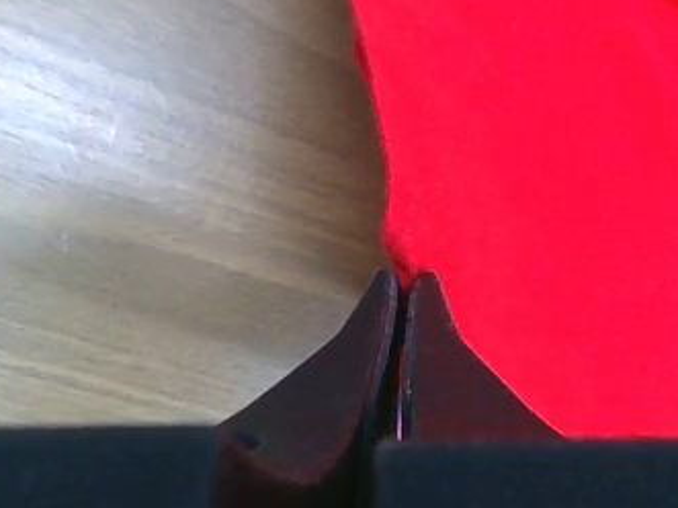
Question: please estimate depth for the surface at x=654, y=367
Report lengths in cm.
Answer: 26.6

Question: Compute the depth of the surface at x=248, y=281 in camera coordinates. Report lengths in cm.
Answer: 24.1

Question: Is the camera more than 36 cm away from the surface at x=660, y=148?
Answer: no

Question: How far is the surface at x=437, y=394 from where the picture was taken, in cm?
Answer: 9.0

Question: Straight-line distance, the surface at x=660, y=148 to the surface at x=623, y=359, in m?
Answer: 0.073

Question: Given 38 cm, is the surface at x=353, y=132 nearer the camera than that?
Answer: yes

